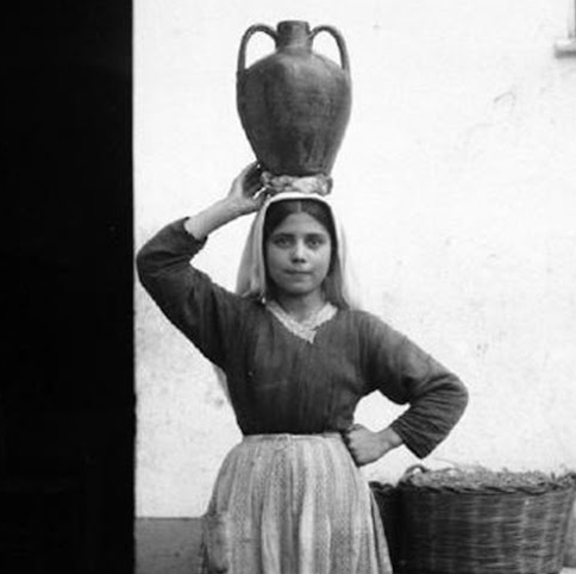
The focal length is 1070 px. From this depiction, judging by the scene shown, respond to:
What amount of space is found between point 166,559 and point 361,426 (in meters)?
0.99

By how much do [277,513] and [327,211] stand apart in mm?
793

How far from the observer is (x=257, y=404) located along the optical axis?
2.79 metres

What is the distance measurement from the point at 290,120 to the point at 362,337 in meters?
0.59

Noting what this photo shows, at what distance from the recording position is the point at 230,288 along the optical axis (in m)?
3.35

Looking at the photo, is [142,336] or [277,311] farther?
[142,336]

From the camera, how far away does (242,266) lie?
9.49 feet

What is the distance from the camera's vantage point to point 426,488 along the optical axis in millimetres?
3006

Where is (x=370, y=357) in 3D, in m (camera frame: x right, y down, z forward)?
(0.22, 0.19, 2.84)

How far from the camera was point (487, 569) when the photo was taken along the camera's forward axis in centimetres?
295

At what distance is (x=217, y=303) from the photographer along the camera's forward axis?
9.28 ft

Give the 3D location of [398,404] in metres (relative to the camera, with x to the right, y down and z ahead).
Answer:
(0.30, 0.32, 2.94)

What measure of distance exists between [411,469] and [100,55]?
3.29 metres

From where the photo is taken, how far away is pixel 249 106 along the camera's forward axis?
2.91 metres

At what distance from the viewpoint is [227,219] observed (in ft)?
9.18

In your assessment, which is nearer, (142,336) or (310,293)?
(310,293)

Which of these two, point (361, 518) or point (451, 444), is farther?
point (451, 444)

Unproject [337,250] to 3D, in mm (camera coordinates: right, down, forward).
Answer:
(131, -96, 2841)

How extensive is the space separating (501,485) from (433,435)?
11.3 inches

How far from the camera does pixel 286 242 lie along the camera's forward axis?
9.21ft

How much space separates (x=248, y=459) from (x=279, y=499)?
0.14 meters
